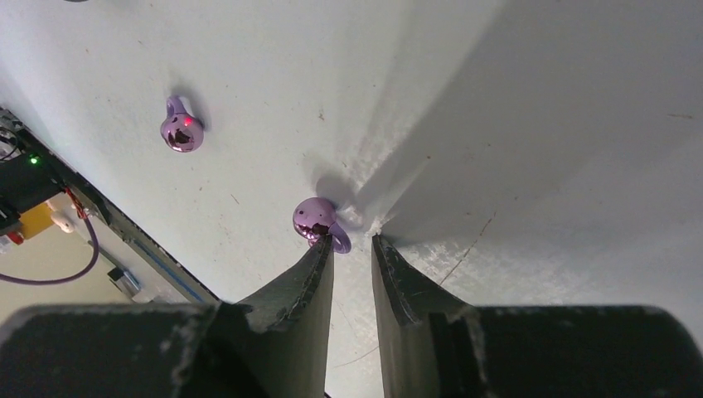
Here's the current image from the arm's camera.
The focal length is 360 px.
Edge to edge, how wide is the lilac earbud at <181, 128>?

2.1cm

